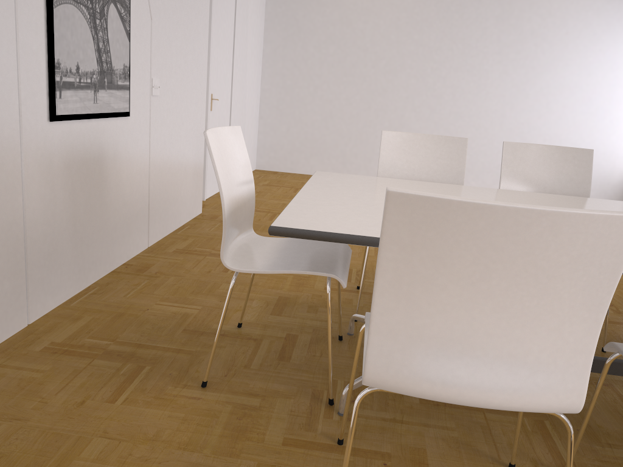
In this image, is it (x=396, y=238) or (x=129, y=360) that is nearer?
(x=396, y=238)

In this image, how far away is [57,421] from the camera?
1.73m

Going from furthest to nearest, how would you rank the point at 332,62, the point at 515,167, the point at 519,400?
the point at 332,62 > the point at 515,167 > the point at 519,400

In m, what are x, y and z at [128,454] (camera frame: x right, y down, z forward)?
(-0.55, 0.69, 1.61)

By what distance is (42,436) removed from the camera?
1.65 m

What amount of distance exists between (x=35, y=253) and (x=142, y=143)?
46.1 inches

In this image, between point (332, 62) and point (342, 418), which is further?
point (332, 62)

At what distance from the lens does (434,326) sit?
1131mm

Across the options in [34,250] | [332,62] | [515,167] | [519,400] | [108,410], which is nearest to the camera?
[519,400]

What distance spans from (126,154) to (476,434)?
238 centimetres

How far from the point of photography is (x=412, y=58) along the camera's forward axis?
7044 mm

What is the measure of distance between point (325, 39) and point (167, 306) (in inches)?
210

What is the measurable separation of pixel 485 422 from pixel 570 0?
21.1 ft

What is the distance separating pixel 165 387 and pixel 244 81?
197 inches

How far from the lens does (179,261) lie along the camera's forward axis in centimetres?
340

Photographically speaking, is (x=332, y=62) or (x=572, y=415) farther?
(x=332, y=62)

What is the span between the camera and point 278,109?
739 centimetres

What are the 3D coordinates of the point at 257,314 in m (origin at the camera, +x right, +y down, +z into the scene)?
(-0.27, 0.46, 2.70)

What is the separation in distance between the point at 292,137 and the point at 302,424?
5923 mm

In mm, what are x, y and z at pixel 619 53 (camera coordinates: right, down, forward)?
(3850, -2109, 6753)

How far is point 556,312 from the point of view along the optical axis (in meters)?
1.09

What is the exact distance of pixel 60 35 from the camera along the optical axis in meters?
2.35

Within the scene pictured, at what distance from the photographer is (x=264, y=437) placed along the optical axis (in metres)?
1.74
